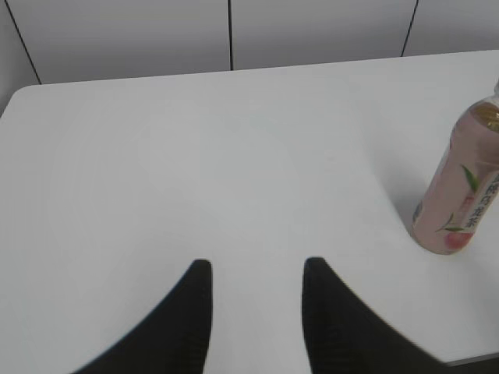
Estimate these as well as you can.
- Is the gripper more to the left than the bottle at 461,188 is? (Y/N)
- Y.
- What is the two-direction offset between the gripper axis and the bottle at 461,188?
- Right 7.6 inches, down 2.6 inches.
